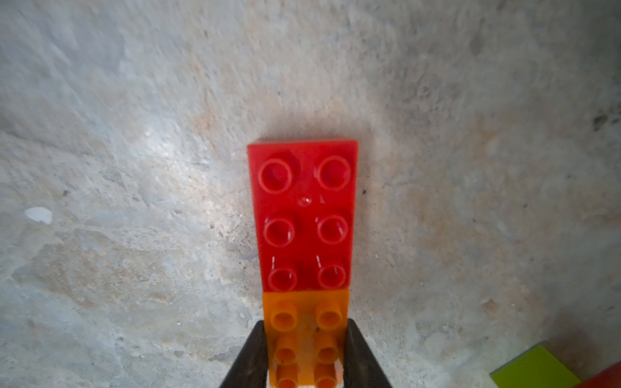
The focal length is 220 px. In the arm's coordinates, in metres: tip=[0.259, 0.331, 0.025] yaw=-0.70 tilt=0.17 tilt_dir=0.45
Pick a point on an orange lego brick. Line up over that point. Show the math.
Orange lego brick: at (305, 316)
Spot straight below the gripper: (303, 328)
Gap right in the image ~ 0.000 m
Gap up in the image ~ 0.016 m
Image right, in the arm's axes = (cos(yaw), sin(yaw)) = (cos(-0.70), sin(-0.70)) = (0.765, -0.644)
Image up, in the arm's axes = (-sin(yaw), cos(yaw)) = (0.644, 0.765)
Move = gap right * image right + gap up * image up = 0.000 * (0.765, -0.644) + 0.016 * (0.644, 0.765) = (0.010, 0.012) m
Goal = tip + move = (0.259, 0.331) + (0.010, 0.012) = (0.269, 0.343) m
Length of the move = sqrt(0.010**2 + 0.012**2) = 0.016 m
Already lined up (within 0.02 m)? 0.016 < 0.02, so yes
